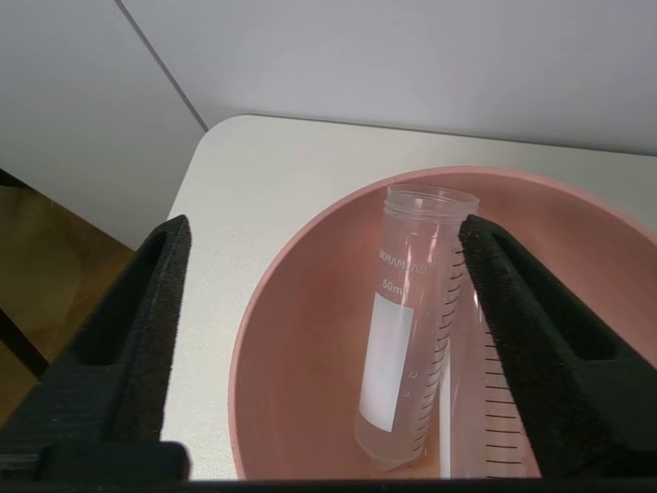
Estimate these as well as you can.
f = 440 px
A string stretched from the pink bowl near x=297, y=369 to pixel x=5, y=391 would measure 124.1 cm.
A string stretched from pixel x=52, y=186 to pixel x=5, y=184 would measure 12.7 cm.
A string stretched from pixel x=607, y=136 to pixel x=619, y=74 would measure 4.4 cm.
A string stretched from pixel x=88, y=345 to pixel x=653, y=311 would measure 16.6 cm.
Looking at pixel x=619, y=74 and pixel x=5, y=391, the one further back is pixel x=5, y=391.
